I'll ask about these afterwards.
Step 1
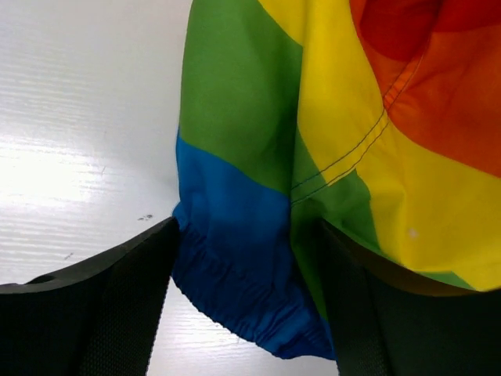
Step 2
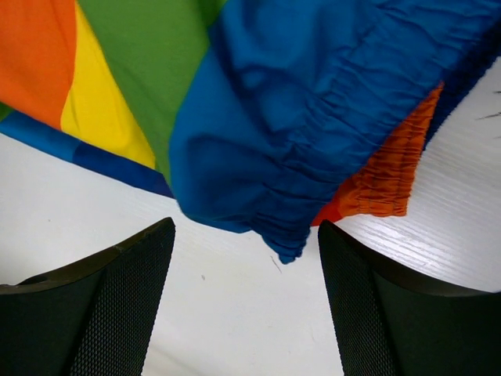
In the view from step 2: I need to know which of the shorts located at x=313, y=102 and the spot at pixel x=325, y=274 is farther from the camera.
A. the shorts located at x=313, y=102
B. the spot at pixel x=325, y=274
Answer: B
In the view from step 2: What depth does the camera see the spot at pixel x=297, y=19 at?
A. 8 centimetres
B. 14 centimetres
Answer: A
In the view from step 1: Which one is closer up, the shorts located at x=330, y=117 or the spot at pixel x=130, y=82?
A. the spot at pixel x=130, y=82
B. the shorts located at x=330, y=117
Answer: B
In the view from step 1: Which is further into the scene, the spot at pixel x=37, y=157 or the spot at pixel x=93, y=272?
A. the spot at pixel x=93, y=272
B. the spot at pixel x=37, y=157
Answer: B
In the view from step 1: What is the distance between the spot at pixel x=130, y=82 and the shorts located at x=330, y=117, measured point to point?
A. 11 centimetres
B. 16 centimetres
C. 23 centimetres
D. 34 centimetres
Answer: B
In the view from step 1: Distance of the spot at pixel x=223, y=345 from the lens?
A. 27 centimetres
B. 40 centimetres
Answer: A
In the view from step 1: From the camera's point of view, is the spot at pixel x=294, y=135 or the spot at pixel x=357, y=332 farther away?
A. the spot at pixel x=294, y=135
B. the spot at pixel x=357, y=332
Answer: A
